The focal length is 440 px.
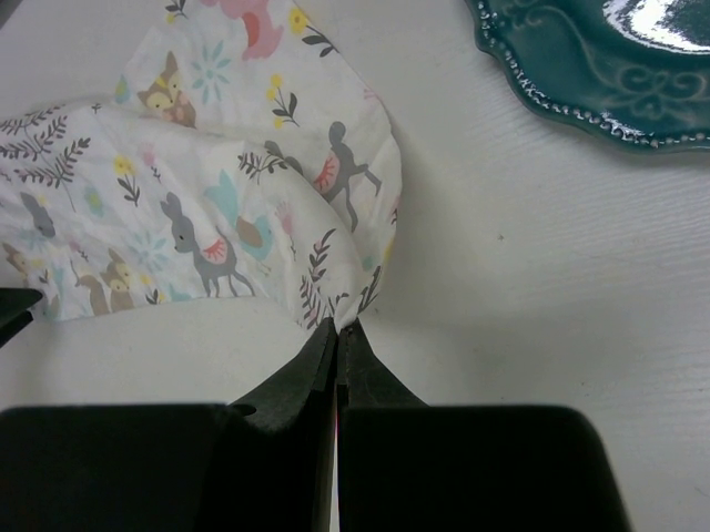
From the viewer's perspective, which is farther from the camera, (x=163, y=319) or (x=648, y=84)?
(x=163, y=319)

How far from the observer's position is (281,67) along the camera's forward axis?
27.0 cm

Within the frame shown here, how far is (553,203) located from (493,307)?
0.201 feet

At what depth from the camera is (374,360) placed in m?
0.103

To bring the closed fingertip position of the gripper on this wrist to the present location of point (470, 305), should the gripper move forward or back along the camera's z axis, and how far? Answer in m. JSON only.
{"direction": "forward", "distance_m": 0.091}

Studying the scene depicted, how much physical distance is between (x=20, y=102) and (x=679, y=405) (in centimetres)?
57.7

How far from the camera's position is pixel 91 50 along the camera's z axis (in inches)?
14.12

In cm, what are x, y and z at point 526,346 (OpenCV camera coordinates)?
(8.9, 4.1, 22.9)

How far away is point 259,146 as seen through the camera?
0.257 meters

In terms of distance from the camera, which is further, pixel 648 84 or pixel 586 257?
pixel 586 257

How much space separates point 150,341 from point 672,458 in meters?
0.384

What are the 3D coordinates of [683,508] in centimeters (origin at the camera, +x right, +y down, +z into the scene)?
(15.6, 11.4, 20.7)

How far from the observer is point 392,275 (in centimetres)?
26.0

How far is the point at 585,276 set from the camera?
0.688 ft

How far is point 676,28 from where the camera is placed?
0.168 meters

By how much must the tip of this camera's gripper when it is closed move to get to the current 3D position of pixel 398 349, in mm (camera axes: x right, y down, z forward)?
(31, 30, 118)

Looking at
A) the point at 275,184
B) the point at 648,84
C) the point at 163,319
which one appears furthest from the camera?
the point at 163,319

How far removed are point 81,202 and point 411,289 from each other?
298 millimetres

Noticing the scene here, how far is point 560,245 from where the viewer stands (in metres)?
0.213

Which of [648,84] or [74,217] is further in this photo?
[74,217]

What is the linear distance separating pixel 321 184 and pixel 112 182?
0.189 metres

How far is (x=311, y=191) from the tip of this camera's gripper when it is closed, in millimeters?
112

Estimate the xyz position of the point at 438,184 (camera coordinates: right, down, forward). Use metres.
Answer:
(0.044, -0.046, 0.236)

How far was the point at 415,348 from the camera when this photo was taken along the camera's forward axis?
0.261 meters

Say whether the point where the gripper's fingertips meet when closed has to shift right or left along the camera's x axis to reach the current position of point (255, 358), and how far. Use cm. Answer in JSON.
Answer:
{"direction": "left", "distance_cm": 7.1}

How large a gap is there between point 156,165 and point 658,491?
35.2 centimetres

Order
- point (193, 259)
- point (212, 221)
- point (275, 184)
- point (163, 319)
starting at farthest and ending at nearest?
point (163, 319), point (193, 259), point (212, 221), point (275, 184)
